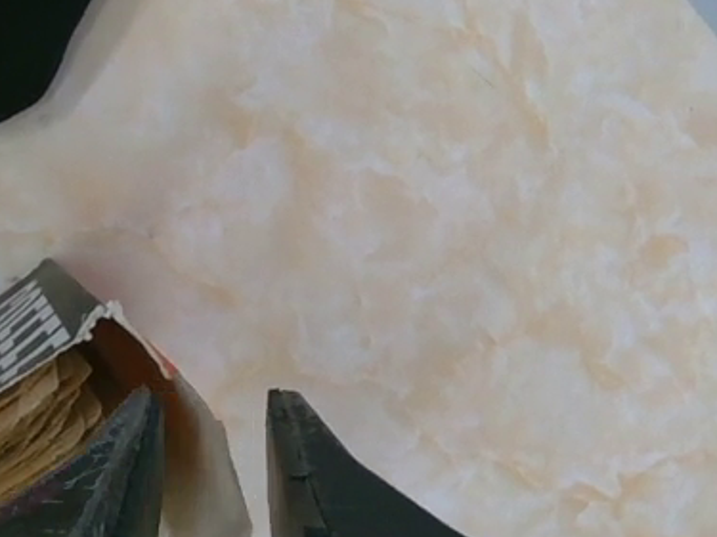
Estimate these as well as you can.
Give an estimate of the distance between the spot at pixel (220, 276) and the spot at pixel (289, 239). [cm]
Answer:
2.7cm
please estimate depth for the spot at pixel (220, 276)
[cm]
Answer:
27.9cm
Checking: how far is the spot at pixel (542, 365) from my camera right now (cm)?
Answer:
33.5cm
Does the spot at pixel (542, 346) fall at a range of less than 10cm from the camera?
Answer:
no
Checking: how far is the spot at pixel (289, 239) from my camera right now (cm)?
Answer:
28.8cm
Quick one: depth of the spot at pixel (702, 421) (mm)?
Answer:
371mm
